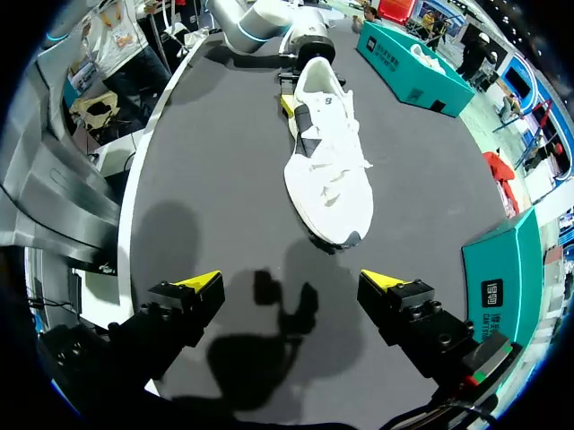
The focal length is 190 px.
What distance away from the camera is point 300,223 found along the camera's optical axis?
0.879 feet

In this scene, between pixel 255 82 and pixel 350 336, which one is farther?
pixel 255 82

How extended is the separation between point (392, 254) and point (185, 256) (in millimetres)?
311

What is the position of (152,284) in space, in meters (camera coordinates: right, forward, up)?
(-0.212, 0.222, -0.121)

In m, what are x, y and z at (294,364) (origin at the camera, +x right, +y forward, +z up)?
(0.007, 0.196, -0.217)

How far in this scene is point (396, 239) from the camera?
26.4 centimetres

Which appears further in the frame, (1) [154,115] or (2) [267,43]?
(2) [267,43]

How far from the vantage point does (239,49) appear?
1.165 feet

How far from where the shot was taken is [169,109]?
0.35 metres

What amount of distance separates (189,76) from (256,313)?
610mm

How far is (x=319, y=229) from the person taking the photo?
219 millimetres

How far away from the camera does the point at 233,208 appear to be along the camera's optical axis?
0.27 metres

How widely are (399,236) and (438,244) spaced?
0.314 feet

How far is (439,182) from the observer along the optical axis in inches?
12.25

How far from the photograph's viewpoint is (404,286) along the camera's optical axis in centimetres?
7.5

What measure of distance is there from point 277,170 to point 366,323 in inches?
10.64

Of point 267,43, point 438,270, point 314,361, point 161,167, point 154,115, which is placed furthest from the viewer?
point 267,43

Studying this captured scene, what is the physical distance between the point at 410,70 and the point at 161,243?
653 millimetres

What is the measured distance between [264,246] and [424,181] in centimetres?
32.7

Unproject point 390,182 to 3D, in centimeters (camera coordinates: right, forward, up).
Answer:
(17.9, 30.1, 4.3)

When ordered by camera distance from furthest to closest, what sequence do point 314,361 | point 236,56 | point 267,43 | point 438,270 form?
point 267,43
point 236,56
point 438,270
point 314,361

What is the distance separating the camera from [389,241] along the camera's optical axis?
0.26 metres

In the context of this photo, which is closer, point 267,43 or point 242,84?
point 242,84
